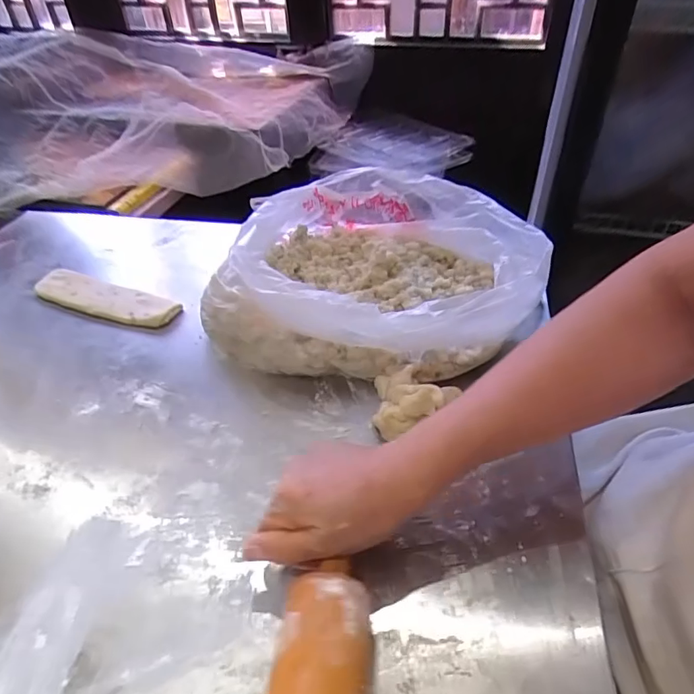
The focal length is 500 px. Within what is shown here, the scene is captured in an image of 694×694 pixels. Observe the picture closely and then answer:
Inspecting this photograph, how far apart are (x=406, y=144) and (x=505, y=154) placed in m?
0.232

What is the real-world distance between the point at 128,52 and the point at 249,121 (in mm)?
618

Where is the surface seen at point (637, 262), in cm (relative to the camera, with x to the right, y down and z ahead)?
(21.1, -6.1, 36.0)

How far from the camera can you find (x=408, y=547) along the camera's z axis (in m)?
0.375

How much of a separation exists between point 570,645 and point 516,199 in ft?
3.696

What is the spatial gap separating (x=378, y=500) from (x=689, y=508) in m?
0.225

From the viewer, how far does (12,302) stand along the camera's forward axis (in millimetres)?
633

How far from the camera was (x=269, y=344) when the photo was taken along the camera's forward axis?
48.4 centimetres

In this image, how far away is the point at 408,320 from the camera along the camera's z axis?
17.19 inches

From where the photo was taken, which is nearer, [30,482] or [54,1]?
[30,482]

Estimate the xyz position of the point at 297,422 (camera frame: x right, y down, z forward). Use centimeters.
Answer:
(-4.6, 7.1, 46.7)

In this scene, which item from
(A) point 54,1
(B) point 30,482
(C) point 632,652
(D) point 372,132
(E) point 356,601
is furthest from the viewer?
(A) point 54,1

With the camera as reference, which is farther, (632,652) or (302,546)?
(632,652)

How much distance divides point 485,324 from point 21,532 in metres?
0.419

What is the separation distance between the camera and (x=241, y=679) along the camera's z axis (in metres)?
0.313

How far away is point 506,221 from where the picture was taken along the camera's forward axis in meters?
0.536

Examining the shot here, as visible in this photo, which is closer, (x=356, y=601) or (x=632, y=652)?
(x=356, y=601)

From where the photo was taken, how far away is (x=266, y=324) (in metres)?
0.486

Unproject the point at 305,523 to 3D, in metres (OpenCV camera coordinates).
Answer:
(-0.027, 0.112, 0.316)

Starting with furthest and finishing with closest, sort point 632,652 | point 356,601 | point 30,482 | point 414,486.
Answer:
point 30,482 > point 632,652 > point 414,486 > point 356,601

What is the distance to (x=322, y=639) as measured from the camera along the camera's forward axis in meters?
0.274

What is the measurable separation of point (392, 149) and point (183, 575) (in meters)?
0.997

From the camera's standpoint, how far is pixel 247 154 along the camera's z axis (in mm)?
1006
